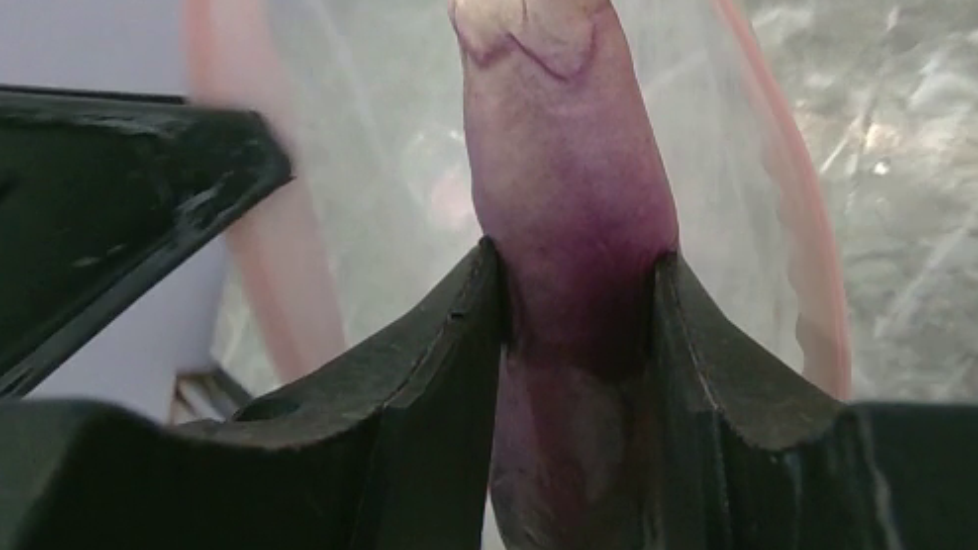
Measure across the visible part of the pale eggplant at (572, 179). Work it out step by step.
True size ≈ 3.4 cm
Opposite edges: (475, 188), (664, 171)
Apparent size = sqrt((664 - 475)^2 + (188 - 171)^2) = 190 px
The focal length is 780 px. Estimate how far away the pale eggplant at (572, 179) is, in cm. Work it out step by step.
Depth = focal length * true size / apparent size = 780 * 3.4 / 190 = 14.0 cm
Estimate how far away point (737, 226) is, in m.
0.32
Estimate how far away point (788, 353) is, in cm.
29.6
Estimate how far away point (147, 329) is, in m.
0.63
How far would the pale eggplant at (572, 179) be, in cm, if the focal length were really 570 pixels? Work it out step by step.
Depth = focal length * true size / apparent size = 570 * 3.4 / 190 = 10.2 cm
